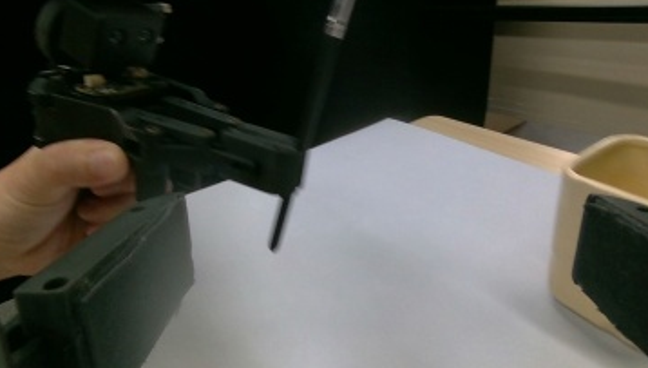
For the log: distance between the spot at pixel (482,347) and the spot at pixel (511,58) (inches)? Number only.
62
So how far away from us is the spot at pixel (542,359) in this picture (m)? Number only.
0.25
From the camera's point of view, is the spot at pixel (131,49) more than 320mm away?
no
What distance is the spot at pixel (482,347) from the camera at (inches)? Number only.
10
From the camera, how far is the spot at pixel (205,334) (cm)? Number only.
32
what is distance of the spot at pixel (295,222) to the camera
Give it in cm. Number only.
44
